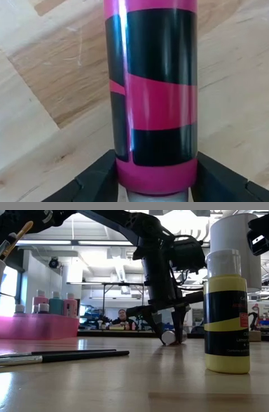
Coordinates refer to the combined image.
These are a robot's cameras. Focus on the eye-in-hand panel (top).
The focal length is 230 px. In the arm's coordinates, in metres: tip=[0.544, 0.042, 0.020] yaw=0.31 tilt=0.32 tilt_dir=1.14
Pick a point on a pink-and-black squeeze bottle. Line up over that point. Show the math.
Pink-and-black squeeze bottle: at (152, 95)
Spot straight below the gripper: (153, 163)
Offset right in the picture ≈ -0.011 m
Offset up in the picture ≈ 0.033 m
Picture right, in the arm's axes = (cos(yaw), sin(yaw)) = (cos(0.31), sin(0.31)) = (0.952, 0.305)
Picture up, in the arm's axes = (-sin(yaw), cos(yaw)) = (-0.305, 0.952)
Move = offset right · picture right + offset up · picture up = -0.011 · (0.952, 0.305) + 0.033 · (-0.305, 0.952) = (-0.021, 0.028) m
New position = tip + move = (0.544, 0.042) + (-0.021, 0.028) = (0.523, 0.070) m
Length of the move = √((-0.021)² + 0.028²) = 0.035 m
Lined up already (within 0.02 m)? 0.035 ≥ 0.02, so no
